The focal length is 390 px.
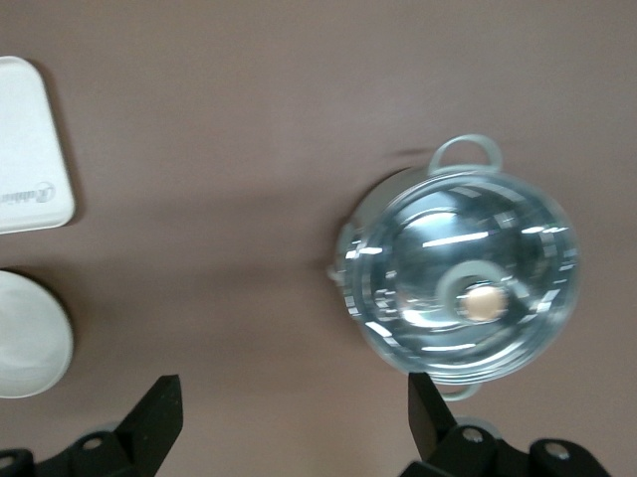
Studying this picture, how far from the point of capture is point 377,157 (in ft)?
1.69

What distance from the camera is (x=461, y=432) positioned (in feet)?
0.35

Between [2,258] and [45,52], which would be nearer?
[45,52]

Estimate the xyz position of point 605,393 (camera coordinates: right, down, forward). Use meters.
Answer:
(0.441, 0.238, 0.591)

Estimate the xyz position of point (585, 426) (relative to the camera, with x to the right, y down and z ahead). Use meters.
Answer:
(0.420, 0.297, 0.605)

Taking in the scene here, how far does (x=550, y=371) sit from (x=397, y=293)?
1.004 ft

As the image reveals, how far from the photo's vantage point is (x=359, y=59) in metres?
0.49

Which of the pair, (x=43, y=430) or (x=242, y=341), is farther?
(x=43, y=430)

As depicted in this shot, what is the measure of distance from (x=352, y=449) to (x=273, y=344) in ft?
0.73

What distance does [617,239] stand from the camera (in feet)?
1.76

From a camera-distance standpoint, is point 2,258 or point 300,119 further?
point 2,258

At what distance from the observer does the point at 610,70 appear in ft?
1.59

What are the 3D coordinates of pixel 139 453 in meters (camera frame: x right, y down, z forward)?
(-0.055, 0.065, 0.115)

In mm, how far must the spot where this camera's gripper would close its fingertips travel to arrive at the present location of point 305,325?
412

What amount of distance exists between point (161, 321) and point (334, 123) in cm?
38.1

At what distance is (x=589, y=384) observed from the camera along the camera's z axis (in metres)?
0.59

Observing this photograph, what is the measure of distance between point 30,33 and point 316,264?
1.540 feet

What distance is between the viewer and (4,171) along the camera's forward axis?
20.28 inches

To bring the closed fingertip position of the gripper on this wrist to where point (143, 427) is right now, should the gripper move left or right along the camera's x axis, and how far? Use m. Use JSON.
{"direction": "left", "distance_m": 0.044}

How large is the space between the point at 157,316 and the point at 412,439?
44.3cm

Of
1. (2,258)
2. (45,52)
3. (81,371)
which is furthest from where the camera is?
(81,371)

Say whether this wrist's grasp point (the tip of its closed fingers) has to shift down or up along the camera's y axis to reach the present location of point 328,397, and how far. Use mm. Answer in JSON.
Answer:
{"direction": "down", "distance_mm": 187}

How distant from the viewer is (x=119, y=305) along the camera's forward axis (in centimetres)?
56.7

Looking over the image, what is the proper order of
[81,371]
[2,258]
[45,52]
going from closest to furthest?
[45,52] < [2,258] < [81,371]

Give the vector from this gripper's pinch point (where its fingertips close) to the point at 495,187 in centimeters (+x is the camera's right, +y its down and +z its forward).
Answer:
(19.1, -11.4, 23.3)

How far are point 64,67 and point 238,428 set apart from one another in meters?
0.57

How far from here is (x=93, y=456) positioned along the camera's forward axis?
98 mm
